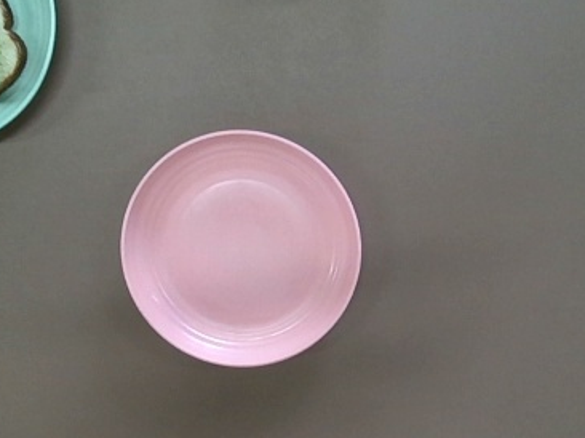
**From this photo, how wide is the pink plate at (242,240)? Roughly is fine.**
The pink plate at (242,240): about 8 in.

